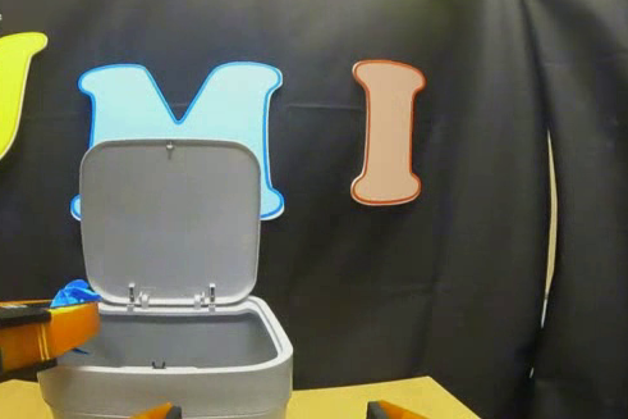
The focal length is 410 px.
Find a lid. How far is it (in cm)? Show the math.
Pixel: (169, 187)
Opposite edges: (81, 222), (259, 222)
Span in the image = 259 - 81 = 178 px
Real span ≈ 19.3 cm
Distance = focal length * real span / span in the image = 410 * 19.3 / 178 = 44.5 cm
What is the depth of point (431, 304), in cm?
76.7
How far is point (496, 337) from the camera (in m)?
0.743
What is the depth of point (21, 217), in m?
0.602
